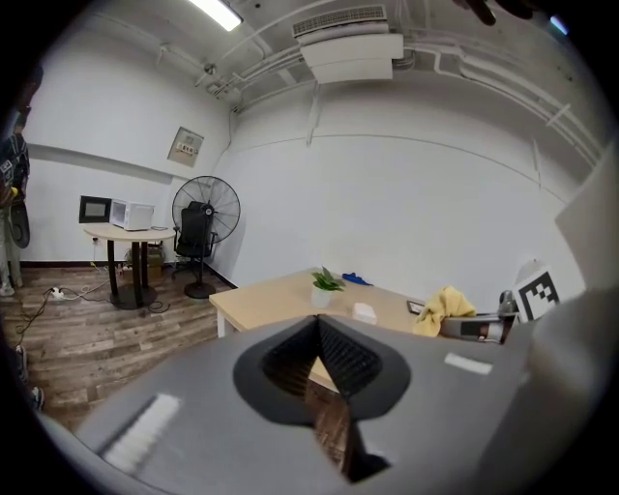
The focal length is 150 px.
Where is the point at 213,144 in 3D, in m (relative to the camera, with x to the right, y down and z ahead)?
(-1.831, -1.916, 2.049)

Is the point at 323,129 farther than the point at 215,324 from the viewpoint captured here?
Yes

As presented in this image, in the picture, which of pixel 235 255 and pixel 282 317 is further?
pixel 235 255

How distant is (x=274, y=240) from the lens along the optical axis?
164.5cm

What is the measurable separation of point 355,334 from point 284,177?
1.800 metres

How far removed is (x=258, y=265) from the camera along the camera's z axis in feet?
5.742

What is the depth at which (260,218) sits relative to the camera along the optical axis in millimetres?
1754

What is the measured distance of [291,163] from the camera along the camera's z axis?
1.567 meters

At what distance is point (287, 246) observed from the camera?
1556 millimetres

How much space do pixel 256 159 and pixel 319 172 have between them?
1118 mm

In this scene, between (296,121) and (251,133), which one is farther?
(251,133)

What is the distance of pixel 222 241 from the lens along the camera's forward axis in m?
2.125

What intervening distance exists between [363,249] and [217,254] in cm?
227.8

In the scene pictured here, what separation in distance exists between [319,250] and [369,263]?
0.478 m

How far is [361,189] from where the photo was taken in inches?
47.74

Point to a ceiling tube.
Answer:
(219,12)

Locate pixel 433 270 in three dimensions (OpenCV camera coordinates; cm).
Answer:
(95.7, 17.9, 94.0)

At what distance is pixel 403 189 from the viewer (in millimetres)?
1048
